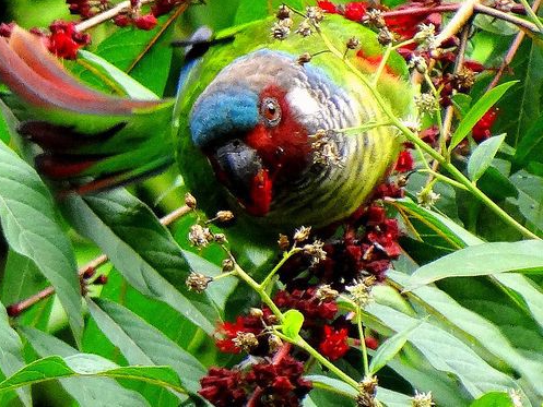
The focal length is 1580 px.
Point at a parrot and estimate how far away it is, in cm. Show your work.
Position in the image: (222, 119)
Opposite edges: (6, 103), (409, 116)
Apparent size = √((409 − 6)² + (116 − 103)²) = 403 px
Real size ≈ 12.1 cm
Depth = focal length × real size ÷ apparent size = 1580 × 12.1 ÷ 403 = 47.4 cm
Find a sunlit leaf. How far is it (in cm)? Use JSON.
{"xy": [13, 202], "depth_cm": 41.2}
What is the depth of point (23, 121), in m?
0.43
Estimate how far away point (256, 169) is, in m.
0.47
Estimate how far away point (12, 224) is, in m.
0.41
